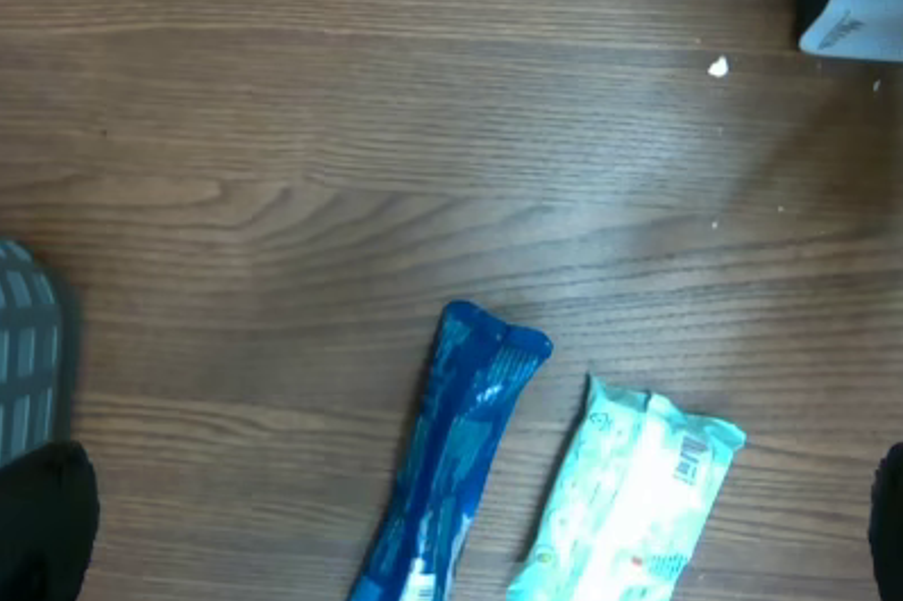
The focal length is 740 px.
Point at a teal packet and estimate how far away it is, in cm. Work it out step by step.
Location: (647, 459)
Edges: (554, 487), (695, 542)
Size in the image = √((695 − 554)² + (542 − 487)²) = 151 px
Actual size ≈ 7.5 cm
Depth = focal length × actual size ÷ size in the image = 740 × 7.5 ÷ 151 = 36.8 cm
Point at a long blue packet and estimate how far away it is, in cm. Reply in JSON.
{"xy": [493, 354], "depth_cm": 37.7}
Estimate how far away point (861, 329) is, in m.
0.406
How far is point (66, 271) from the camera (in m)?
0.416
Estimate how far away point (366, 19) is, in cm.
42.2
